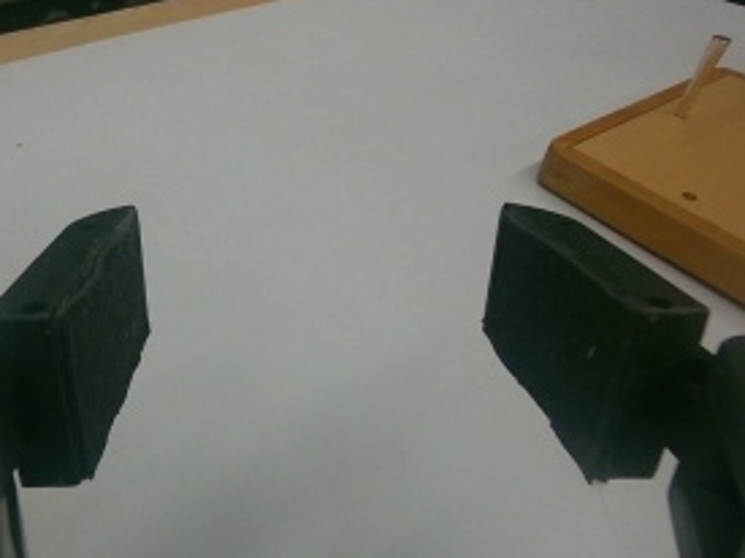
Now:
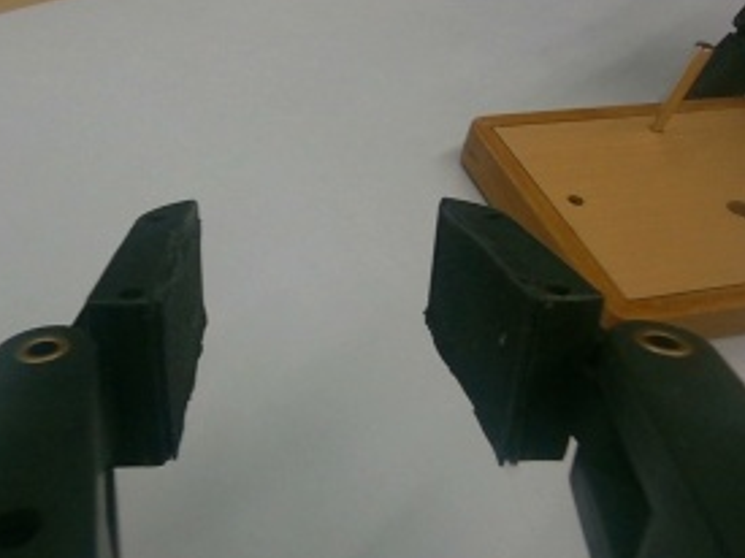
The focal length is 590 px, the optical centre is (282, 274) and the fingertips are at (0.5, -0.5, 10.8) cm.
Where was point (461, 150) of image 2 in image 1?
[540, 169]
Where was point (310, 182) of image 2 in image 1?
[378, 200]
